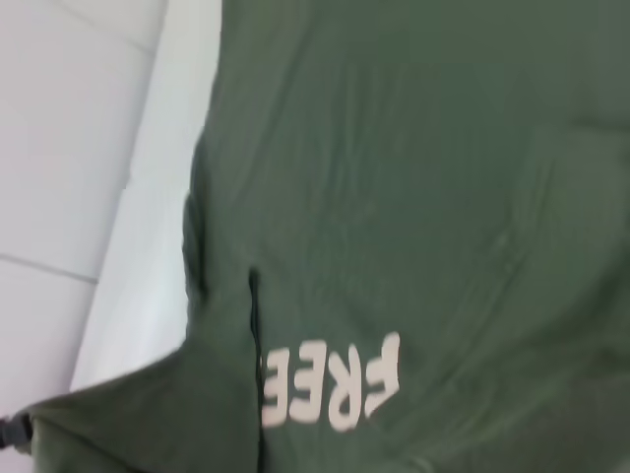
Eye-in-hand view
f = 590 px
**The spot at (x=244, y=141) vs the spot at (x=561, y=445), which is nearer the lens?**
The spot at (x=561, y=445)

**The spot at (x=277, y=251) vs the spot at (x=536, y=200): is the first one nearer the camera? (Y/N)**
N

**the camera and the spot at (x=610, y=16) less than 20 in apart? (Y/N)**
Y

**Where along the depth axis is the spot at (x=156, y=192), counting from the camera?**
31.4 in

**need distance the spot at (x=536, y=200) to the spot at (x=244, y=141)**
14.5 in

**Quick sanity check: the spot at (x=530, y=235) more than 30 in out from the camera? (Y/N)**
N

